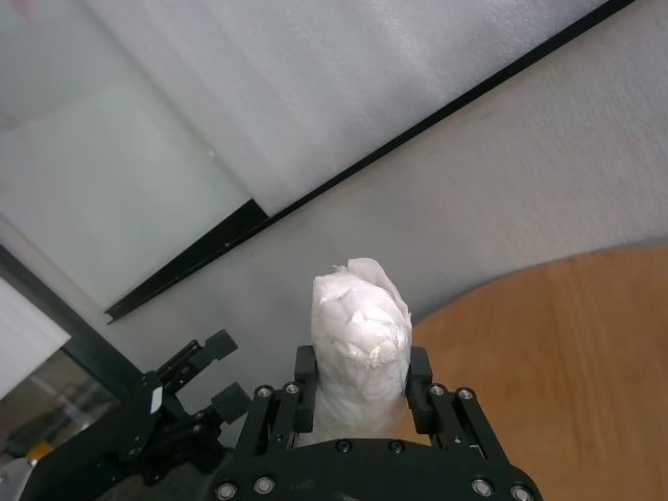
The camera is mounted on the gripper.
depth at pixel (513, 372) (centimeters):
43.2
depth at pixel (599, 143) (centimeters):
41.7
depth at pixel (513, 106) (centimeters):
43.4
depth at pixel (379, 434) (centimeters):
16.1
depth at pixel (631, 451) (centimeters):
29.9
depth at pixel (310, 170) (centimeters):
60.5
